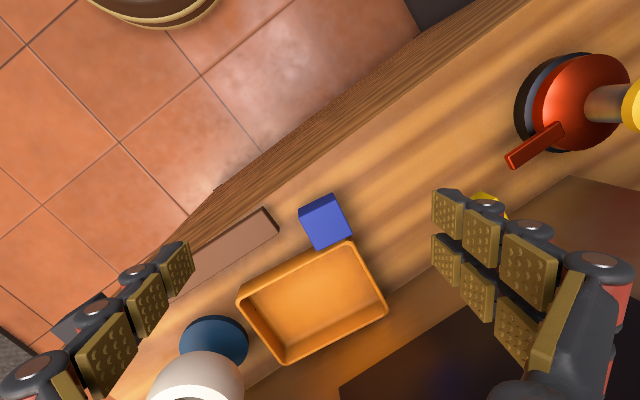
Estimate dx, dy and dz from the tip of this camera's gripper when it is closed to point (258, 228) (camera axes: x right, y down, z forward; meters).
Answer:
(-0.068, 0.011, 0.185)

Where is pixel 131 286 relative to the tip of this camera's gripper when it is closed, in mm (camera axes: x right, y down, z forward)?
(-72, 13, -45)

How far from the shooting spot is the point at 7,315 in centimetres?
128.0

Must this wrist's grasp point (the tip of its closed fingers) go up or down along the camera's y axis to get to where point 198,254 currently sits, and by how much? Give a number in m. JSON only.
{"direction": "down", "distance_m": 0.042}

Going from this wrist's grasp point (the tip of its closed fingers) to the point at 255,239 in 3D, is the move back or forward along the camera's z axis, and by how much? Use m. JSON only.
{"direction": "forward", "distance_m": 0.188}

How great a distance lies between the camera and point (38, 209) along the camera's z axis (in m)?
1.167

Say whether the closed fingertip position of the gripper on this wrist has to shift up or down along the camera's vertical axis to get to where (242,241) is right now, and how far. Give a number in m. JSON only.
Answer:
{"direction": "down", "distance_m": 0.026}

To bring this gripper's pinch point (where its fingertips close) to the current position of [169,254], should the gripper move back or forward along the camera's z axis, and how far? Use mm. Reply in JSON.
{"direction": "back", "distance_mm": 21}

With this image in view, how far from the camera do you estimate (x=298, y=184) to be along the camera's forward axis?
360mm

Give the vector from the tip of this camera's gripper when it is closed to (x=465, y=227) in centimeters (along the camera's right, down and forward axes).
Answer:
(6.7, -1.1, -3.6)

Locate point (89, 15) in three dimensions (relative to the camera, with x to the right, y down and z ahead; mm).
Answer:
(-769, -615, 1004)

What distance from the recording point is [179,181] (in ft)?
3.888

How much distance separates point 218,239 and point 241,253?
0.031 m

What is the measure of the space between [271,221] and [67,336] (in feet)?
0.919

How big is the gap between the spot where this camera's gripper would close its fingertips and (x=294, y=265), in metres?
0.200

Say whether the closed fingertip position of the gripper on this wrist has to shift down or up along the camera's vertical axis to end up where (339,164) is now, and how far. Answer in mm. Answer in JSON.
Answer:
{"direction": "up", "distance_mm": 65}

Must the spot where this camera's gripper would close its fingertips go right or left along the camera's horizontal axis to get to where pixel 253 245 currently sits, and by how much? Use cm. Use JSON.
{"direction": "left", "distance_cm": 7.5}

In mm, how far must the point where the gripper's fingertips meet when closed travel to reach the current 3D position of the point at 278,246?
221

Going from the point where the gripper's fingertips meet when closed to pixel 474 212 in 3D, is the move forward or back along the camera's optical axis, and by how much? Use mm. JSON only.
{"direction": "back", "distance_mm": 41}

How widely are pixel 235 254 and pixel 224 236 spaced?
26mm
